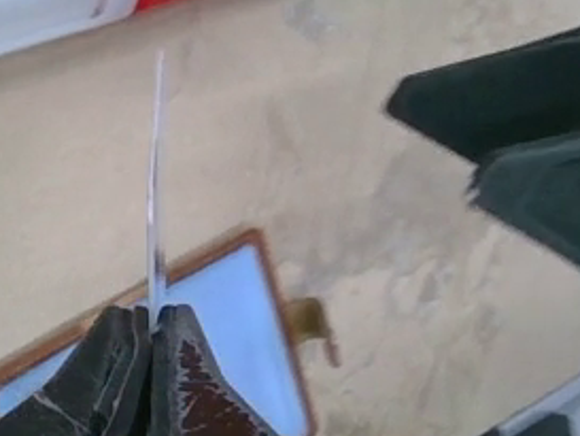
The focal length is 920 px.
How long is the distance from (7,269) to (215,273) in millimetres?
95

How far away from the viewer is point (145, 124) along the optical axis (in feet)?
1.213

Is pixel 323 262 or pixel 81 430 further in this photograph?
pixel 323 262

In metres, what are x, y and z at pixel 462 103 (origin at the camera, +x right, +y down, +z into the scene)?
(0.050, -0.035, 0.278)

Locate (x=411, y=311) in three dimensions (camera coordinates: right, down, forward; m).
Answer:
(0.063, 0.050, 0.505)

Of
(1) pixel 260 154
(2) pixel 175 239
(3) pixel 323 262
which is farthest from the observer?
(3) pixel 323 262

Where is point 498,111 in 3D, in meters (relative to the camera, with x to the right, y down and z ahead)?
(0.062, -0.032, 0.281)

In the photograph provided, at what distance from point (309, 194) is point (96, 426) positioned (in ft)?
1.165

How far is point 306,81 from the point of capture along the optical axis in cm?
44.4

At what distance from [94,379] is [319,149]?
35.1 cm

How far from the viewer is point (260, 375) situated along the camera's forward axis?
403 millimetres

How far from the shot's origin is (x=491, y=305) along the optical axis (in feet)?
1.859

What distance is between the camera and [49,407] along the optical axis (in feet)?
0.315

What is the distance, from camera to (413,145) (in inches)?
20.01

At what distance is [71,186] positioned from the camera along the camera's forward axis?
34.3 cm

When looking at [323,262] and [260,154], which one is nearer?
[260,154]

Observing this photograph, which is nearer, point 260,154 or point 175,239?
point 175,239

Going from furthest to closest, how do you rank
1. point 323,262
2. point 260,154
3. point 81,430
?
point 323,262 → point 260,154 → point 81,430

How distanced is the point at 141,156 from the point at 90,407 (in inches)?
10.95

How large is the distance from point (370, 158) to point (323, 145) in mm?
37

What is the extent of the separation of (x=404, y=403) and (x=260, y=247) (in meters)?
0.146

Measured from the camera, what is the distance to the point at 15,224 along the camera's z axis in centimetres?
32.5

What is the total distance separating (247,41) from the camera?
0.414 metres
